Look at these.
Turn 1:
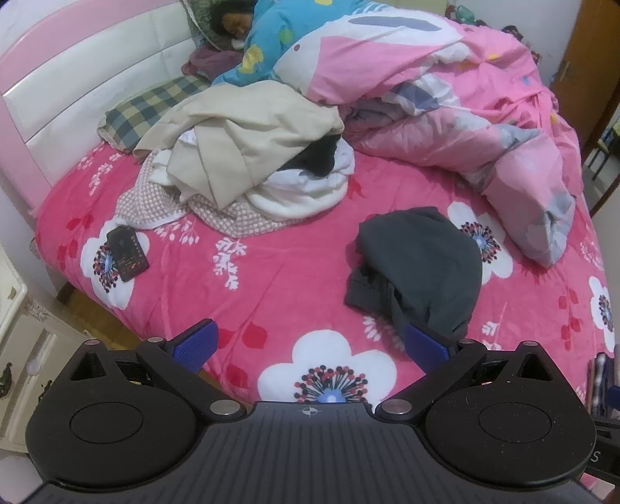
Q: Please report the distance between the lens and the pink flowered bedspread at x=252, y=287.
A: 22.1 inches
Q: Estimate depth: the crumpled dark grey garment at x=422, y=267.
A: 21.4 inches
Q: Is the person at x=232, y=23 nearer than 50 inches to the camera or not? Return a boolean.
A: true
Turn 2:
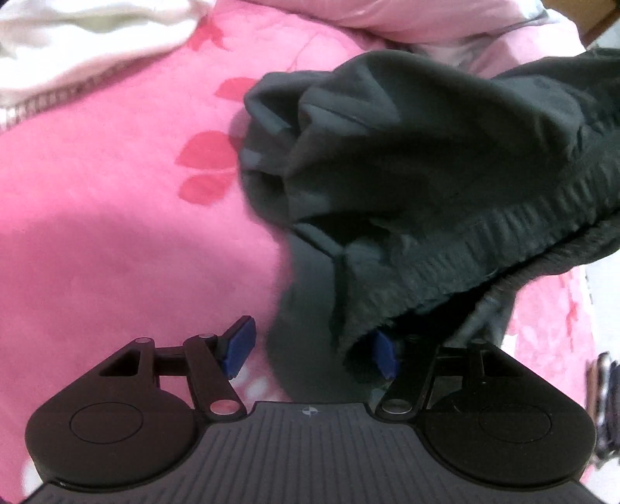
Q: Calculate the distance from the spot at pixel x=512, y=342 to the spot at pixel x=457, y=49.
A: 16.1 inches
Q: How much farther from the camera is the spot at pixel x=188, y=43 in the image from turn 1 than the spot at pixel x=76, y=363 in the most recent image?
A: 32.6 inches
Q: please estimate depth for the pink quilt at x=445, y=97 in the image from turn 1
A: 25.8 inches
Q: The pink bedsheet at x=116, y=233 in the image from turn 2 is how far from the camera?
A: 5.9 inches
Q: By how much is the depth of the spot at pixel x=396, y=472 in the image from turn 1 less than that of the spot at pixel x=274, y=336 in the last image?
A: 5.2 inches
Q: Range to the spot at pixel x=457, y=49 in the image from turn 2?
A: 12.2 inches
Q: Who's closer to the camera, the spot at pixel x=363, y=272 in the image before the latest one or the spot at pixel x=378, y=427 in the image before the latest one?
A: the spot at pixel x=378, y=427 in the image before the latest one
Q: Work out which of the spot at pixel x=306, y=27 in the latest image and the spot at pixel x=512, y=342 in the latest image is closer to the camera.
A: the spot at pixel x=512, y=342 in the latest image
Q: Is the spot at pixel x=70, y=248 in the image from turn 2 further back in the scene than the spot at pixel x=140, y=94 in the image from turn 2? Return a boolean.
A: false
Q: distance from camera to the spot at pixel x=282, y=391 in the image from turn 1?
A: 17.8 inches
